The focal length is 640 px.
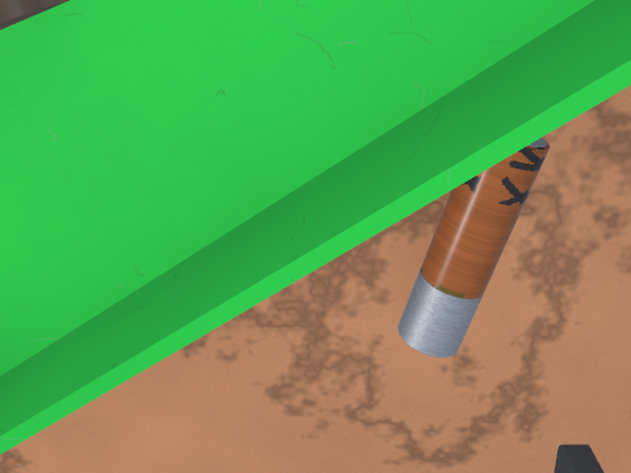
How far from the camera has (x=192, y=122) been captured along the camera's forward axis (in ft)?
0.42

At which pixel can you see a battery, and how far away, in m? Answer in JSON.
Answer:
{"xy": [467, 251], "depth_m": 0.127}

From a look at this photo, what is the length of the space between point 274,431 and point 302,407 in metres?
0.01

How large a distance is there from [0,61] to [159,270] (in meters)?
0.05

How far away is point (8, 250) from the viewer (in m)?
0.14

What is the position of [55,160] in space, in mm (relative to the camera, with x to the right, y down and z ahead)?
(-53, -16, 132)

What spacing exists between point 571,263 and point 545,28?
0.05m

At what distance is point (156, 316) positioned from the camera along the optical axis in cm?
12.4

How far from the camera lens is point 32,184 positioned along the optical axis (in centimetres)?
13.5

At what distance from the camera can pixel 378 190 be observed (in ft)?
0.35

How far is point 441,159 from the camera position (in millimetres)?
101

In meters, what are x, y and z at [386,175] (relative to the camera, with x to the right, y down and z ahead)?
(0.012, -0.010, 0.109)

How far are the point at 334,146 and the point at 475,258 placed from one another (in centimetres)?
3.6

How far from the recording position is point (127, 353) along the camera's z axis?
0.12 m

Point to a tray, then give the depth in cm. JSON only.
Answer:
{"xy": [196, 150], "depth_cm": 13.0}

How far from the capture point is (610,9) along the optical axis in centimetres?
10.8
